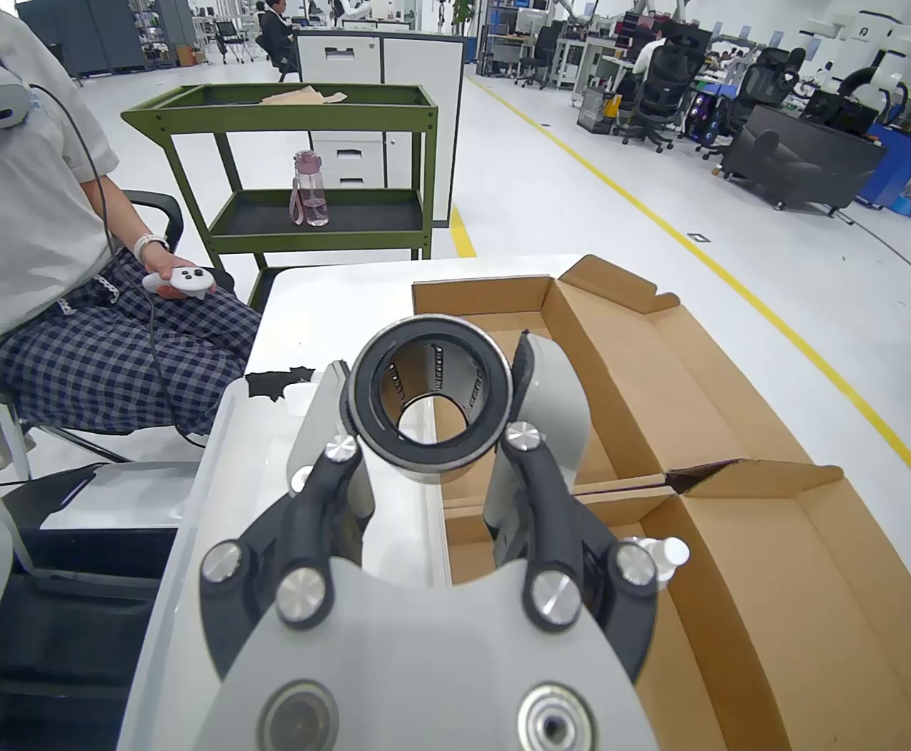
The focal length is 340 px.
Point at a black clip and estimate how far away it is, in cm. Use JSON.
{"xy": [274, 380], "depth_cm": 33.5}
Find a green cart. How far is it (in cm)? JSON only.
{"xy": [285, 118], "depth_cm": 74.8}
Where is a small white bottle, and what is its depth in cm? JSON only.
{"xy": [665, 550], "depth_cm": 19.3}
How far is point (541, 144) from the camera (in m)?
3.204
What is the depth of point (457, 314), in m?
0.536
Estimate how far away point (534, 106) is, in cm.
444.8
